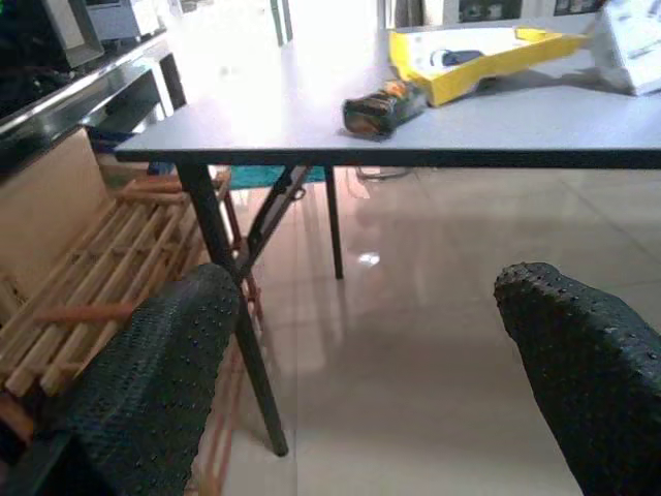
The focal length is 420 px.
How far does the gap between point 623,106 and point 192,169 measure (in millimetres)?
460

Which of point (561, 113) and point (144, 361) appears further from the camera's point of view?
point (561, 113)

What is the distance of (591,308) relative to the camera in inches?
2.88

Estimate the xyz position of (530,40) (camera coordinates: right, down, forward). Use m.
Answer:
(0.234, -0.246, 0.499)

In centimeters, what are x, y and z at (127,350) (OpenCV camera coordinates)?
(-3.2, 1.6, 6.5)

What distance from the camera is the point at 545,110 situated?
0.428m

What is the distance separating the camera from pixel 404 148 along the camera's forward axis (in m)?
0.387

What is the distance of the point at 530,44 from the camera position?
452 millimetres

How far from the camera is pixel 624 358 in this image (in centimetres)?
6.2

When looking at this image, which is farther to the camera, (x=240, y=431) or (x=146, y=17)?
(x=146, y=17)

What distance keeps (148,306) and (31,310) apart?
71.0 cm

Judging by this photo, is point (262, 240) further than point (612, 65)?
Yes

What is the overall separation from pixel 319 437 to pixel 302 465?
0.215 ft

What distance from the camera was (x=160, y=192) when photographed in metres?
0.897

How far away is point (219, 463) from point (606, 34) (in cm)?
94.0

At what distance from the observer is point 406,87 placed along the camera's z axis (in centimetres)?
41.8

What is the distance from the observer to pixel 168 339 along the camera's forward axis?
6.8 cm

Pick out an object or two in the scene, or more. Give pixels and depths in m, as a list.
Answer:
- dark wrapper (384, 109): 0.386 m
